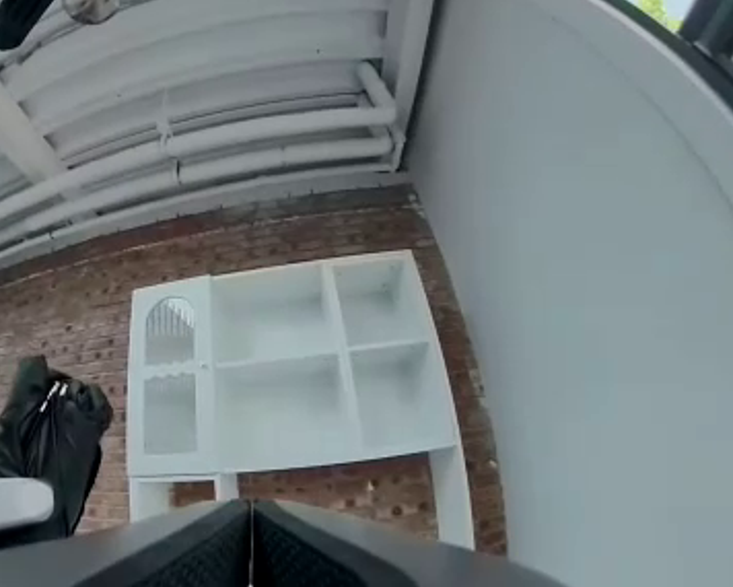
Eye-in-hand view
Input: Order the umbrella at 54,419 and pixel 73,233 by distance to the camera: which is closest?
(A) pixel 73,233
(B) the umbrella at 54,419
Output: B
Input: Give the 3D distance separating the umbrella at 54,419 and pixel 505,489.
(A) 204.1 centimeters
(B) 137.7 centimeters
Output: B
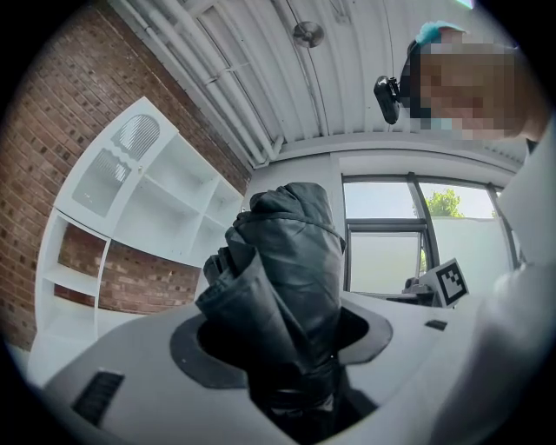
Input: Order pixel 182,163 and pixel 325,178 by distance to the camera: which is closest?
(A) pixel 182,163
(B) pixel 325,178
Output: A
Input: Give the 3D distance separating pixel 268,182 and pixel 239,195.
(A) 24.1 centimeters
(B) 58.1 centimeters
(C) 37.4 centimeters
(D) 15.5 centimeters
Output: B
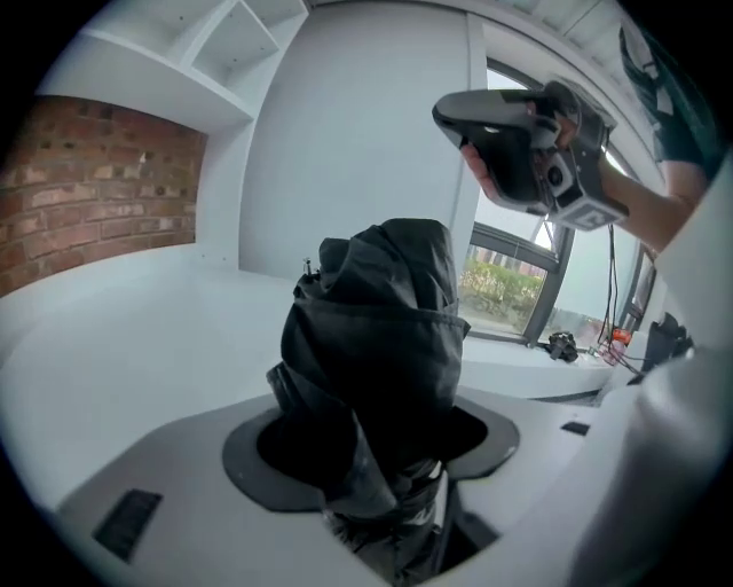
Input: Order pixel 385,151 and pixel 506,272 by distance to the camera: which is closest?
(A) pixel 385,151
(B) pixel 506,272
Output: A
Input: Give the 3D distance separating pixel 385,151 and pixel 482,360.
(A) 121.3 centimeters
(B) 216.6 centimeters
Output: A
